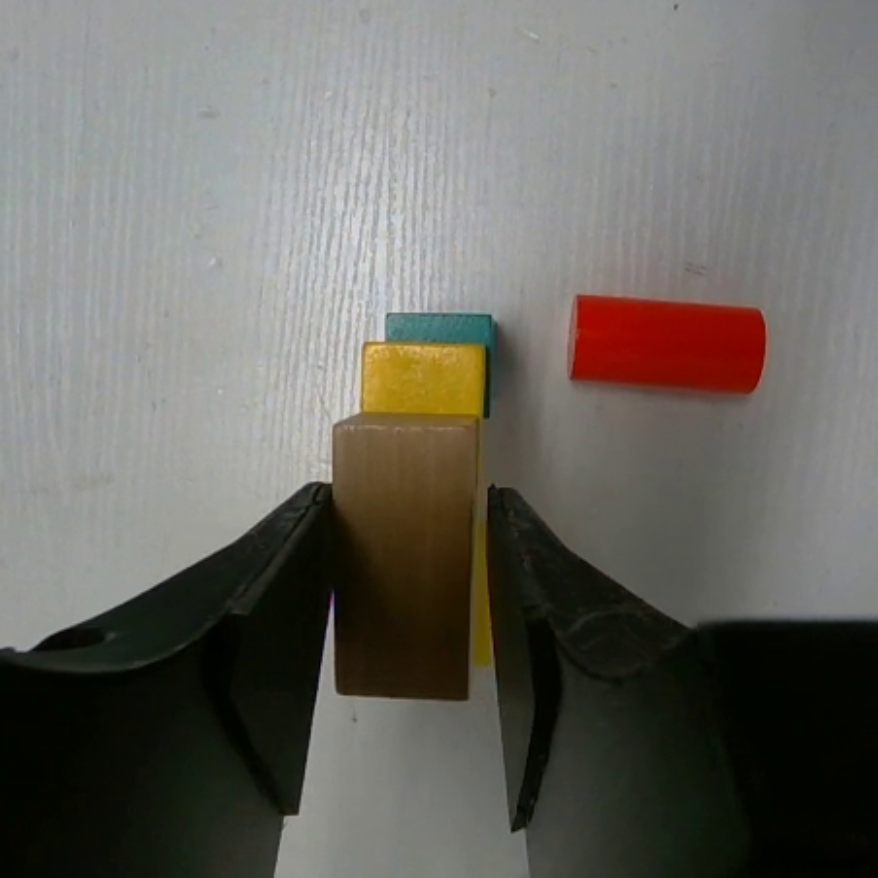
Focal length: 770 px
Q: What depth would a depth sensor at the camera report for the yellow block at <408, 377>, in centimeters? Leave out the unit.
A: 15.6
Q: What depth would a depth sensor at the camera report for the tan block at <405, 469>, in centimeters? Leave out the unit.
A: 13.3
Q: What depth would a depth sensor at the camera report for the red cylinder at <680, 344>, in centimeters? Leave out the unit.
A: 20.3
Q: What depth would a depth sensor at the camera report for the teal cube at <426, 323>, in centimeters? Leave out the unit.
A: 20.3
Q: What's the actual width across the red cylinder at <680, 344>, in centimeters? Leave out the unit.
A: 2.3
